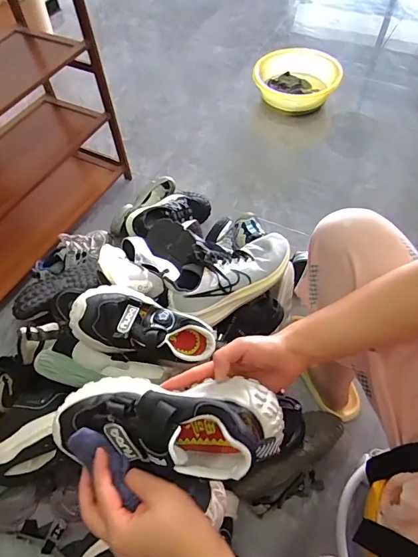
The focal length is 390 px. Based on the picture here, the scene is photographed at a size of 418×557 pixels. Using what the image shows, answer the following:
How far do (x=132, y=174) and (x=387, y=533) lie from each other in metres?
1.063

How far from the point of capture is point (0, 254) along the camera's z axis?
1003 mm

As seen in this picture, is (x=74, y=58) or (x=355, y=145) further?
(x=355, y=145)

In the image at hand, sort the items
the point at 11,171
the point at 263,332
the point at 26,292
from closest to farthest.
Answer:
the point at 263,332 < the point at 26,292 < the point at 11,171

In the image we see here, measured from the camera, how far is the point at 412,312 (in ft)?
1.354

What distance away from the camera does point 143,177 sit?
1195 mm

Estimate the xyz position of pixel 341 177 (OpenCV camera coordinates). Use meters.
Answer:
(0.392, -0.299, 1.162)

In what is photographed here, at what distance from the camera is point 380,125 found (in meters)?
1.330

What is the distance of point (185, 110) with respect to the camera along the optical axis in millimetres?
1342

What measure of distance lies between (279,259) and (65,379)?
0.422 m

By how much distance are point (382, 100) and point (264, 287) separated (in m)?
1.051

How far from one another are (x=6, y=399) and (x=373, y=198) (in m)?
1.043

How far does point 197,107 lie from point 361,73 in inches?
23.88

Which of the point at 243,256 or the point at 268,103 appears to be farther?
the point at 268,103

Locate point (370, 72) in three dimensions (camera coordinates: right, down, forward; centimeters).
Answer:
(57.6, -73.7, 139.7)

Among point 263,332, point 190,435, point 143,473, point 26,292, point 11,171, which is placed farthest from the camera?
point 11,171

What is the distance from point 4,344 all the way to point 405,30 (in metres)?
2.202

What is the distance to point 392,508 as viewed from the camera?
44.8 centimetres

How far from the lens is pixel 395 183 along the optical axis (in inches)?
44.81

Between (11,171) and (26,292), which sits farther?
(11,171)

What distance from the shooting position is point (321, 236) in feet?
1.674

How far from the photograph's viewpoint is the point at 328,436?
70.0 cm

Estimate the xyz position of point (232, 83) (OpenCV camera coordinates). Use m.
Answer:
(0.086, -0.707, 1.417)
